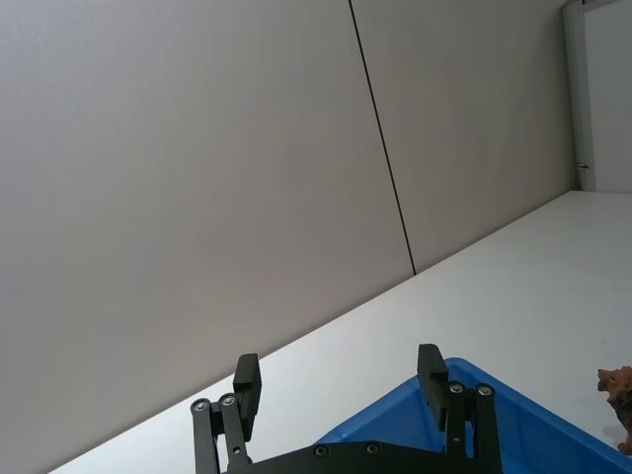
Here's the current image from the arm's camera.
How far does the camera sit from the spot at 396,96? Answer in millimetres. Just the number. 585
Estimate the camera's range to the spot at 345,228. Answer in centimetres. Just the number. 57.3
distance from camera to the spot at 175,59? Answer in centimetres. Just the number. 44.3
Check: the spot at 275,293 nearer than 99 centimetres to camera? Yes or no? Yes.
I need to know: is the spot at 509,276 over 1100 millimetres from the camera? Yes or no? No.
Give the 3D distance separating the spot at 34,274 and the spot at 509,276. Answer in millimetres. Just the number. 601
